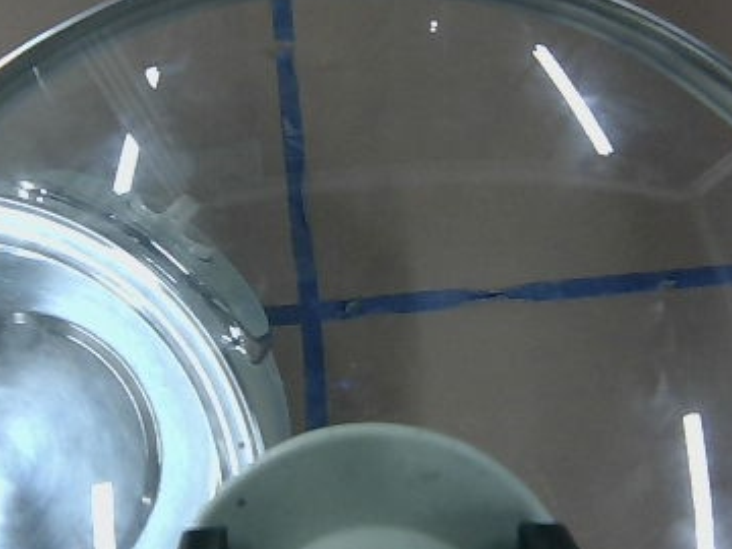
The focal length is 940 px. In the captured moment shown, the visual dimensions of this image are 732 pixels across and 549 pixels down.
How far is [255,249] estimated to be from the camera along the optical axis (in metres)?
0.458

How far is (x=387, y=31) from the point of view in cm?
44.6

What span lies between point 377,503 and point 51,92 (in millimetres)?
107

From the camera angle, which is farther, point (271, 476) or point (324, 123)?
point (324, 123)

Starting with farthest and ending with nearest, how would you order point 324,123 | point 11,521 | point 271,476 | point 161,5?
point 324,123, point 11,521, point 161,5, point 271,476

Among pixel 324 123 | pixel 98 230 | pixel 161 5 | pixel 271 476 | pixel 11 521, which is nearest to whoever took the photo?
pixel 271 476

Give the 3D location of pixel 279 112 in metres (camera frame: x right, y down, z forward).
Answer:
(-0.042, -0.079, 0.454)

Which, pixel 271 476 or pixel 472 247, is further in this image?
pixel 472 247

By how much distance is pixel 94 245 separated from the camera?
0.958ft

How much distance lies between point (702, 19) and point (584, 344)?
6.68 inches

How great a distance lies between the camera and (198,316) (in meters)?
0.296

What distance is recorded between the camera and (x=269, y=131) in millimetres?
454

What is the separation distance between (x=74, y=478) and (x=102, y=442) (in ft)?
0.057

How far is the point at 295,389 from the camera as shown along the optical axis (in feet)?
1.517

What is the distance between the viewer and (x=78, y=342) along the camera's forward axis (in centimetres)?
31.2

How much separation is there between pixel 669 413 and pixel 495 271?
0.111 meters

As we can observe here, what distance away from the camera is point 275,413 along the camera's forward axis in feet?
1.084

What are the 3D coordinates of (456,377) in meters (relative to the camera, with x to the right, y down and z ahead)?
(0.044, 0.050, 0.468)

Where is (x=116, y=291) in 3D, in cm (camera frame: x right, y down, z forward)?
(-8.0, 0.6, 29.9)

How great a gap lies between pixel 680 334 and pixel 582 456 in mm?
77

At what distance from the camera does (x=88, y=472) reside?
1.052ft

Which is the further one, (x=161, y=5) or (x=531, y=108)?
(x=531, y=108)

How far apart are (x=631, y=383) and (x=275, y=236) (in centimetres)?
18.9
